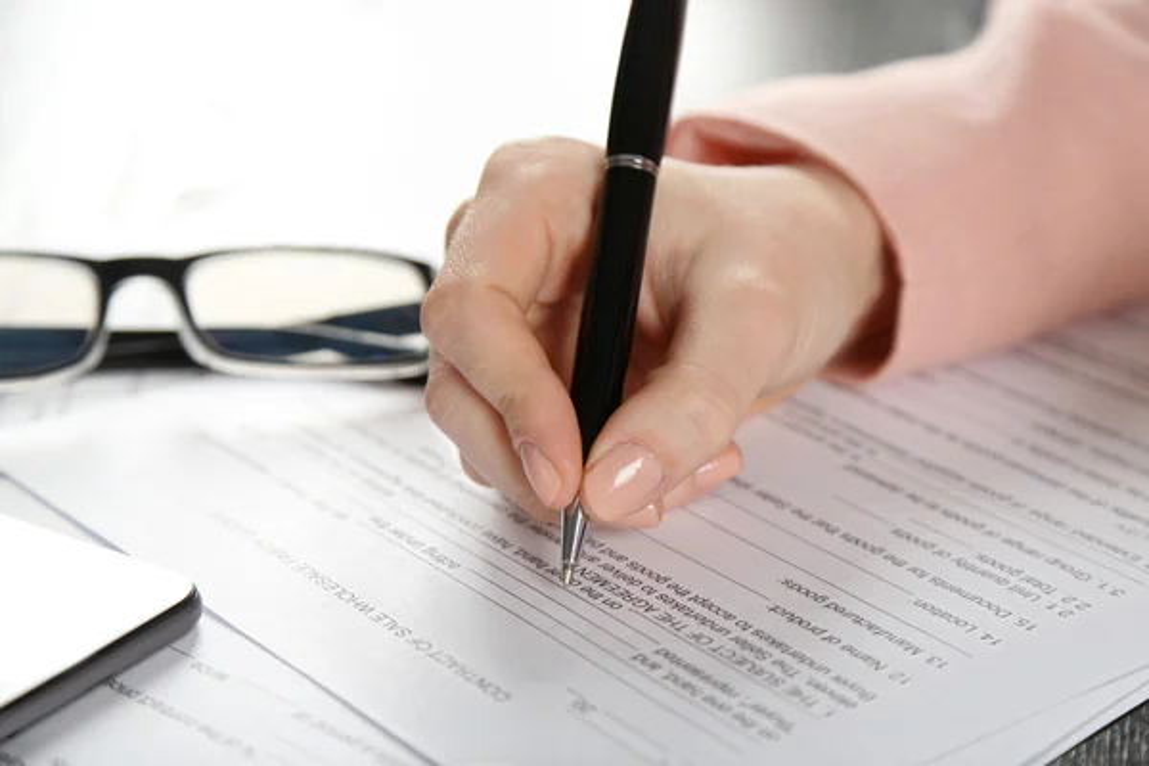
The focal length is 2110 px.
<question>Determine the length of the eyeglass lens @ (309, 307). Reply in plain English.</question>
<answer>At its longest, the eyeglass lens @ (309, 307) measures roughly 0.054 m.</answer>
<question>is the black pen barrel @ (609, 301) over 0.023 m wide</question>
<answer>No</answer>
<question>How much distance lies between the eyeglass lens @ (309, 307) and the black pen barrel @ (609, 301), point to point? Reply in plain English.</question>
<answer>The distance of the eyeglass lens @ (309, 307) from the black pen barrel @ (609, 301) is about 0.134 m.</answer>
